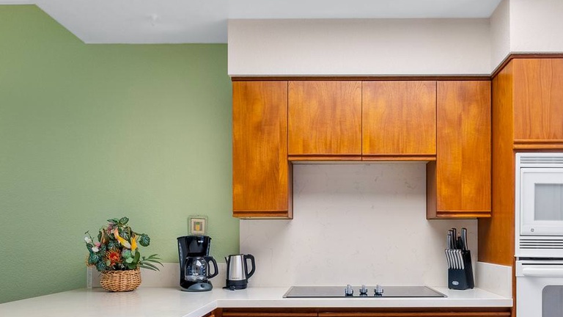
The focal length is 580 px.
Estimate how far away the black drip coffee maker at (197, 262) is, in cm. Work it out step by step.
Opposite edges: (197, 234), (197, 291)
True size ≈ 31.3 cm
Size in the image = 291 - 234 = 57 px
Distance from the camera = focal length * true size / size in the image = 580 * 31.3 / 57 = 318.5 cm
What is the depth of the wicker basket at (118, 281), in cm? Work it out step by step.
Opposite edges: (100, 282), (141, 279)
True size ≈ 22.6 cm
Size in the image = sqrt((141 - 100)^2 + (282 - 279)^2) = 41 px
Distance from the camera = focal length * true size / size in the image = 580 * 22.6 / 41 = 319.7 cm
